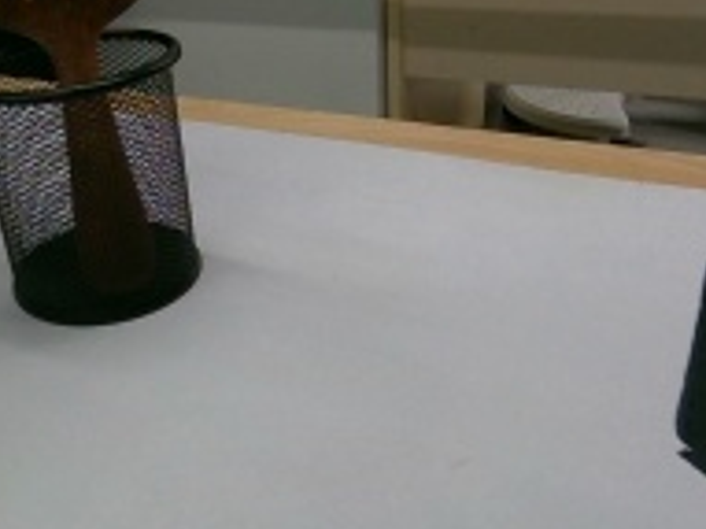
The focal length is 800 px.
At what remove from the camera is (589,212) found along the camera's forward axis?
39.4 cm

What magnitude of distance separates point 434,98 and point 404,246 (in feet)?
4.766

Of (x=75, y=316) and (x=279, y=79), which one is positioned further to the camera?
(x=279, y=79)

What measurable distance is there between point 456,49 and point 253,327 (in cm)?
131.2

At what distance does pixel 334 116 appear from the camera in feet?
1.891

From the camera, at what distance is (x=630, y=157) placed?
0.500 metres

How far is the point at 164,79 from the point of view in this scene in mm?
302

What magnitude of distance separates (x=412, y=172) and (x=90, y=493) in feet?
0.864

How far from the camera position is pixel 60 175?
28.7 cm

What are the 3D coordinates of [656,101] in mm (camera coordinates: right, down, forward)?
(728, -400, 2080)

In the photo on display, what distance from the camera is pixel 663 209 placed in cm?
39.7

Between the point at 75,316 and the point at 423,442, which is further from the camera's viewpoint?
the point at 75,316

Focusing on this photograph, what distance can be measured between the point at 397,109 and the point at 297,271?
4.275 feet

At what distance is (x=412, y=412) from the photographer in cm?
27.1

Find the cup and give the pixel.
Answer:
(83, 186)

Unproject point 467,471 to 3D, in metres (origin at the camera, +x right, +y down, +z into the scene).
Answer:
(0.033, 0.061, 0.247)

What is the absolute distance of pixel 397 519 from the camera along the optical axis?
230 mm

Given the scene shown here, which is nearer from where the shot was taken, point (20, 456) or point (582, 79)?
point (20, 456)
